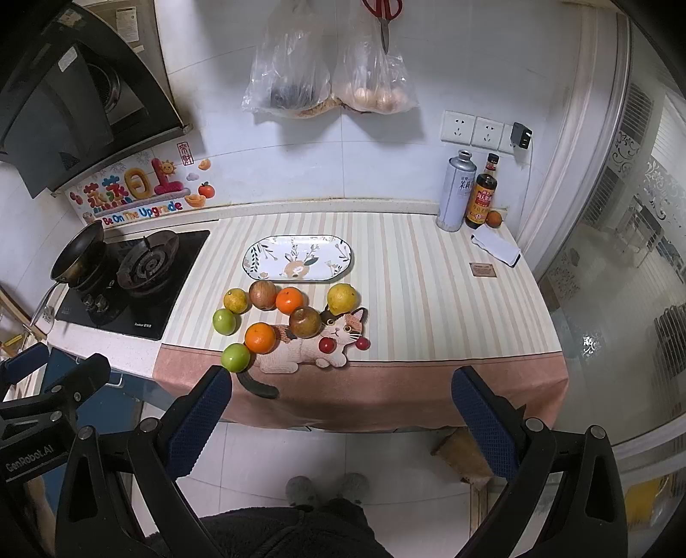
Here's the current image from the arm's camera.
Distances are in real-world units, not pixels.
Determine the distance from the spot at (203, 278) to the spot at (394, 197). 0.602 m.
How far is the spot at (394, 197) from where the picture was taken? 0.761 m.
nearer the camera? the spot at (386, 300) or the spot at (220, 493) The spot at (386, 300).
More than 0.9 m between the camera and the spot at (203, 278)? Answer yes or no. No.
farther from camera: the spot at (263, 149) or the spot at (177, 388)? The spot at (263, 149).
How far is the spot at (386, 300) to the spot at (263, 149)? 0.523 m.
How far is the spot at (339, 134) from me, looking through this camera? 0.603 m.
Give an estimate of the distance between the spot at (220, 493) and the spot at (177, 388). 0.876 m.
